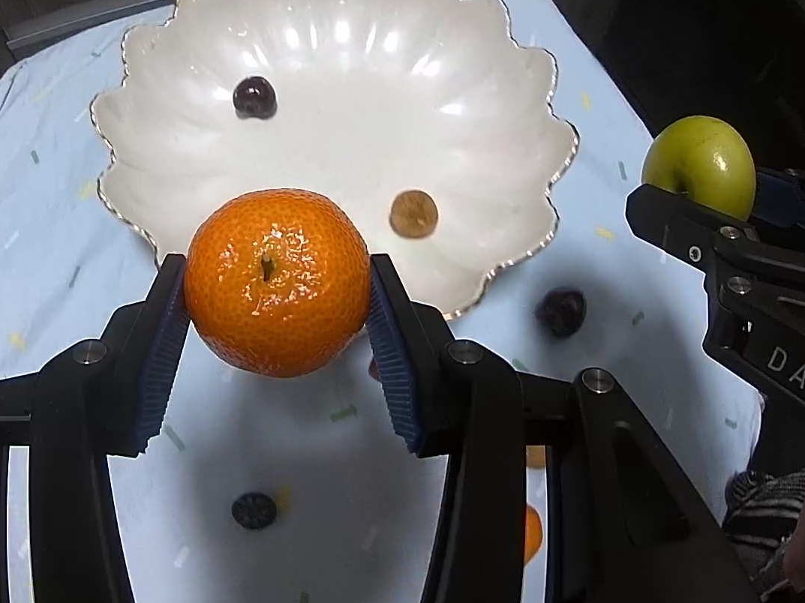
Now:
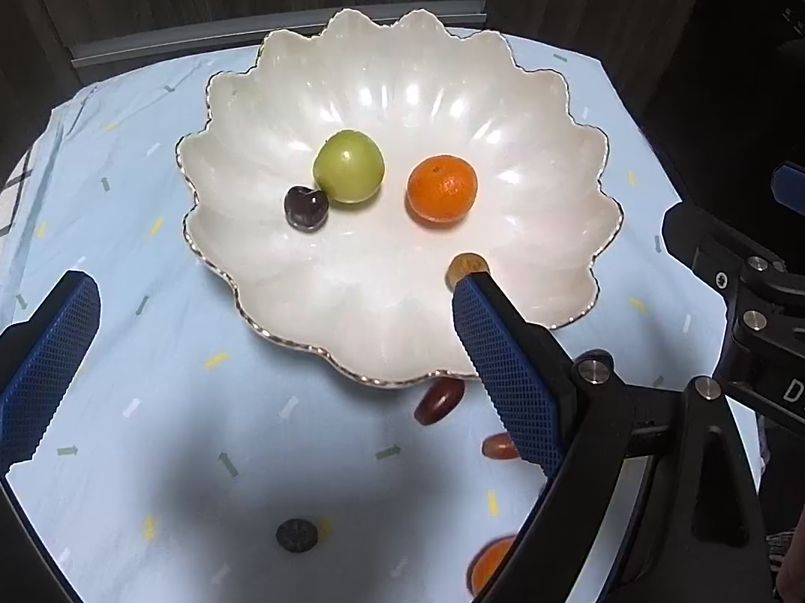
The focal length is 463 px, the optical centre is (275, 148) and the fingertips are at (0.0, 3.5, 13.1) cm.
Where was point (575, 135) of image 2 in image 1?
[519, 59]
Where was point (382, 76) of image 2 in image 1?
[308, 15]
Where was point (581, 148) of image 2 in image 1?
[527, 71]
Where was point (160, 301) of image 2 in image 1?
[93, 269]
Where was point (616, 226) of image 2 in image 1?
[572, 150]
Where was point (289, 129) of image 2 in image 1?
[212, 76]
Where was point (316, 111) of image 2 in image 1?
[239, 55]
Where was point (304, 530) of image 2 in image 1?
[260, 504]
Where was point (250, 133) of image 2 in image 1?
[171, 84]
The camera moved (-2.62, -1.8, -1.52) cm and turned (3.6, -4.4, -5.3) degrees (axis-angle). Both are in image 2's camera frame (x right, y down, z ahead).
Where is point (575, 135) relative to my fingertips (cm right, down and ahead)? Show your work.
Match in image 1: (519, 59)
Lens distortion: too large to triangulate
Depth ≈ 28.1 cm
Right of the camera ≈ 21.5 cm
Down from the camera ≈ -1.0 cm
From the fingertips = (right, down, depth) - fingertips = (21.5, -1.0, 28.1) - (0.0, 3.5, 13.1) = (21.5, -4.5, 15.0) cm
Would closing now pinch that exact spot? no
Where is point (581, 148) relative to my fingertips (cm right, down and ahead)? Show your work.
Match in image 1: (527, 71)
Lens distortion: too large to triangulate
Depth ≈ 27.3 cm
Right of the camera ≈ 21.5 cm
Down from the camera ≈ -0.1 cm
From the fingertips = (right, down, depth) - fingertips = (21.5, -0.1, 27.3) - (0.0, 3.5, 13.1) = (21.5, -3.6, 14.2) cm
Would closing now pinch that exact spot? no
